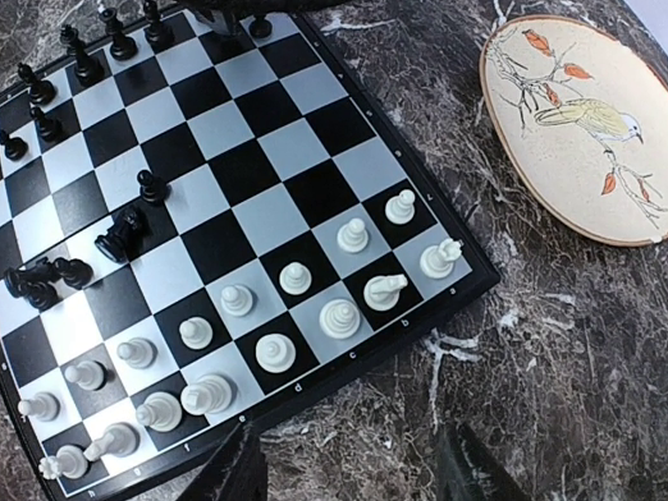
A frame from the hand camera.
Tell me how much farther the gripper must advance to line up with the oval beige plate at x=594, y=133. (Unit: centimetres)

22.5 centimetres

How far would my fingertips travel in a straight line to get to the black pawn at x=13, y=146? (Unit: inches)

10.5 inches

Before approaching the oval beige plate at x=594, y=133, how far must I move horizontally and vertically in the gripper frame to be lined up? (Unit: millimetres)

right 179 millimetres, up 22 millimetres

